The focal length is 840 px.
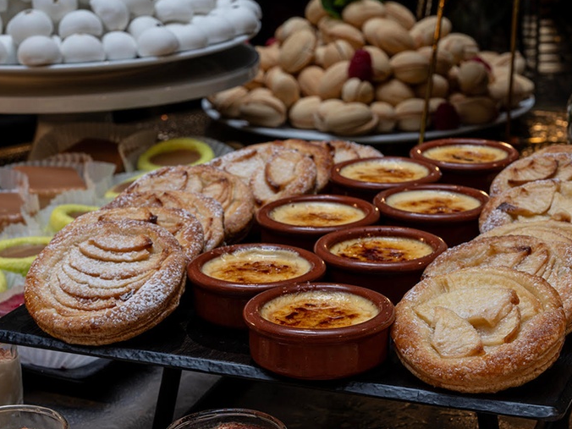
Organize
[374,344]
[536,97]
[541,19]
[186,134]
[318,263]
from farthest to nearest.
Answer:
[541,19], [536,97], [186,134], [318,263], [374,344]

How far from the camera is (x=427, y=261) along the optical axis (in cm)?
157

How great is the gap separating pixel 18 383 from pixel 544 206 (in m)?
1.14

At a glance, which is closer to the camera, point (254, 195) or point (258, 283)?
point (258, 283)

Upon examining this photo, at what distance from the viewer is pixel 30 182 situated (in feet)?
8.76

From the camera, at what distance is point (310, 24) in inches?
156

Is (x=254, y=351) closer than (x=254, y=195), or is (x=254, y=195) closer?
(x=254, y=351)

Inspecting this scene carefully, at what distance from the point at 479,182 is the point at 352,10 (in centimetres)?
176

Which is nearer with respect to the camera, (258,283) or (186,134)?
(258,283)

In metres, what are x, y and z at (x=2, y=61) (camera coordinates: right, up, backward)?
(-0.84, 0.45, -2.51)

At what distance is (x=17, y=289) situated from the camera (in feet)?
6.59

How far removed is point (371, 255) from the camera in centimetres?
163

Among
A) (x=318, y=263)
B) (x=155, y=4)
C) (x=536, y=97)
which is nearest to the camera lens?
(x=318, y=263)

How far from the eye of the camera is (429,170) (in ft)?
7.08

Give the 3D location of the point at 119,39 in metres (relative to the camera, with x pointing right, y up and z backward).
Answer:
(-0.51, 0.54, -2.59)

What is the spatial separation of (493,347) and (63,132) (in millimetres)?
2187

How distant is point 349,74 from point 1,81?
142 cm

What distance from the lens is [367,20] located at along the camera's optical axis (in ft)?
12.1

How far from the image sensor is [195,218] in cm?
171

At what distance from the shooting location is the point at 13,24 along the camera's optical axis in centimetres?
255

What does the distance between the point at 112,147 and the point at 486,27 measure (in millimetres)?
2688

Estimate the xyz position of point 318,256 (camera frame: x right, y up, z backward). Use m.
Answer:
(0.06, -0.08, -1.60)

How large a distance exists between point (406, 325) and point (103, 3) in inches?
69.8
